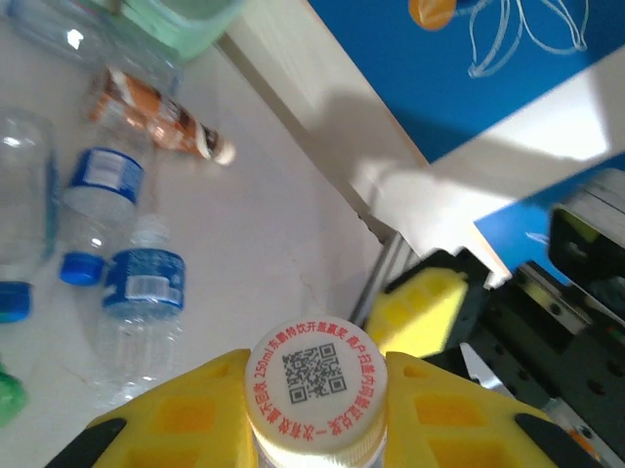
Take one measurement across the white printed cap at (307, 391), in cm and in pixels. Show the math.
Actual size: about 2.7 cm
Edges: (245, 391), (386, 391)
Size in pixels = 386 - 245 = 141 px
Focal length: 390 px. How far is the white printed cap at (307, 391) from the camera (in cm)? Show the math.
Distance from the camera = focal length * actual size / size in pixels = 390 * 2.7 / 141 = 7.5 cm
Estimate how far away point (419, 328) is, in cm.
18.1
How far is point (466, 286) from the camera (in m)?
0.18
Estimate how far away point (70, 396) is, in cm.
28.9
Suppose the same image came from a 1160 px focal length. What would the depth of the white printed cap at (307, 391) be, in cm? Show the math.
Distance from the camera = focal length * actual size / size in pixels = 1160 * 2.7 / 141 = 22.2 cm
